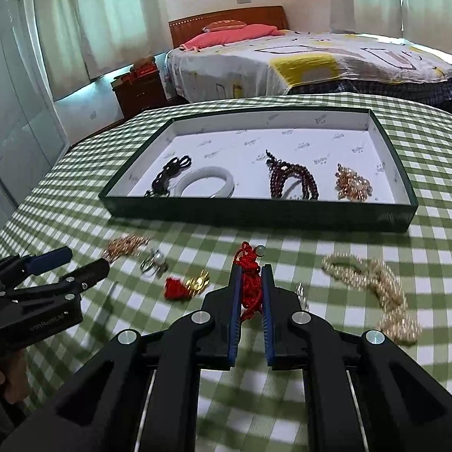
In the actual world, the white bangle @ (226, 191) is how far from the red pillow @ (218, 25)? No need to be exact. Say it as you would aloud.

Two hundred twenty-seven centimetres

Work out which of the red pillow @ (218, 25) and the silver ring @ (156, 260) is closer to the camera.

The silver ring

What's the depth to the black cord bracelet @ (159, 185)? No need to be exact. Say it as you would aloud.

Twenty-seven centimetres

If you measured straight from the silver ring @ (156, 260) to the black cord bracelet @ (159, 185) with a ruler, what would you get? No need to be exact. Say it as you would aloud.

Eleven centimetres

